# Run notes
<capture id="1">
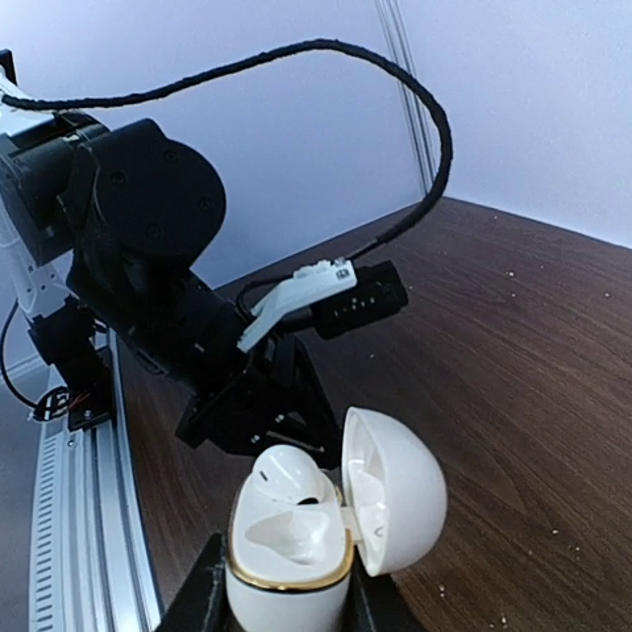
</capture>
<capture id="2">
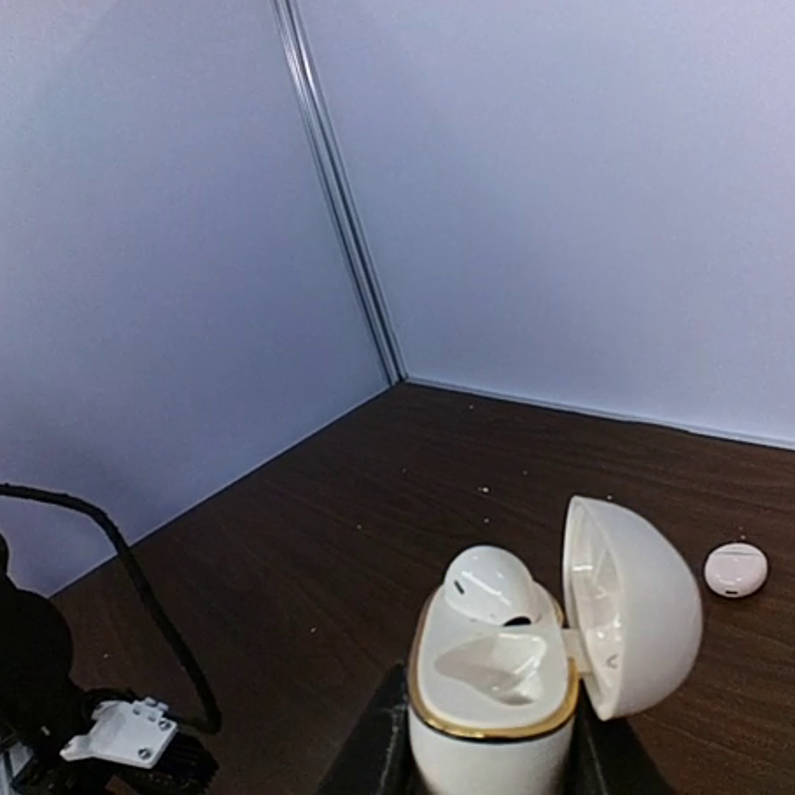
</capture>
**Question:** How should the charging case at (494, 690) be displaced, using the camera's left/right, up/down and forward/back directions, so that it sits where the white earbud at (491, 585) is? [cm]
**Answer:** Left 0.0 cm, up 0.9 cm and forward 1.8 cm

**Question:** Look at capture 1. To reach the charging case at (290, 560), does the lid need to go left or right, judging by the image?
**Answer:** Left

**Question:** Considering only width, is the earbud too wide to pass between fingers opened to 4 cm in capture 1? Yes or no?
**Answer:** No

